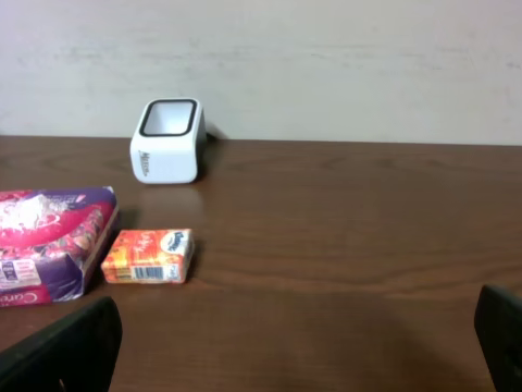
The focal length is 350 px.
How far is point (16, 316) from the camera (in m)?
0.297
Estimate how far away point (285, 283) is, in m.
0.325
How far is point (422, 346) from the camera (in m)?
0.267
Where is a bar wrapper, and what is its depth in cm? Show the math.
Position in the image: (149, 254)
Endpoints: (108, 255), (190, 255)
Size in pixels = 190 - 108 = 82 px
Real size ≈ 7.3 cm
Distance from the camera = focal length · real size / size in pixels = 350 · 7.3 / 82 = 31.2 cm
